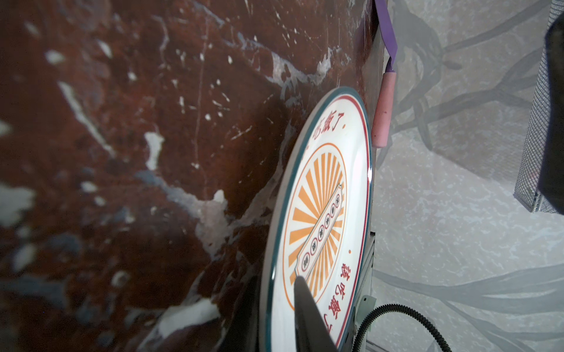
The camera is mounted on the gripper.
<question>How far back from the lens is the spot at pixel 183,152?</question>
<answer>Around 6.6 cm</answer>
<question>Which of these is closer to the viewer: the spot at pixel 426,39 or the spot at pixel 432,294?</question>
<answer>The spot at pixel 426,39</answer>
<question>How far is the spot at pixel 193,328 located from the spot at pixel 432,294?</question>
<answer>Around 54.6 cm</answer>
